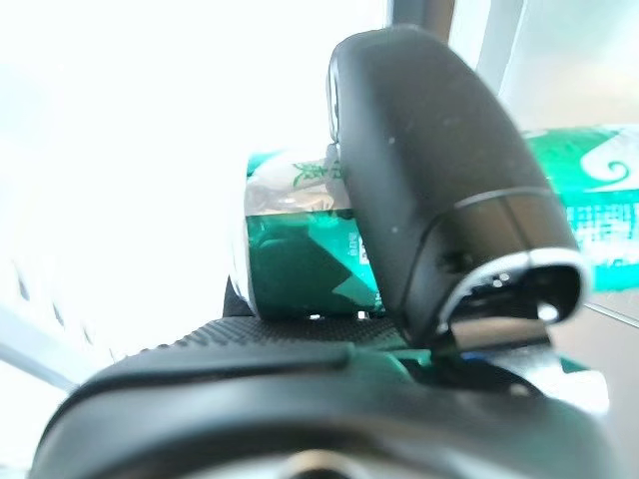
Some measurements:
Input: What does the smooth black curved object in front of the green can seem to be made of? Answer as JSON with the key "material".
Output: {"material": "plastic"}
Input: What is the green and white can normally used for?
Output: Holding a drink
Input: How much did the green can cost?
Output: Can't tell from the photo
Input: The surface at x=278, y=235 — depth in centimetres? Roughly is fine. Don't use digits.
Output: Seven centimetres
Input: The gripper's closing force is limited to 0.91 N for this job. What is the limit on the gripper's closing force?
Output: The closing force is limited to 0.91 N.
